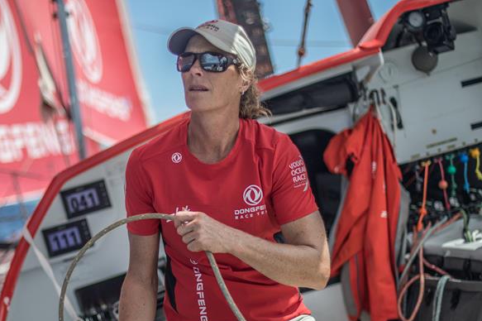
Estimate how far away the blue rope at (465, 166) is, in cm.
360.0
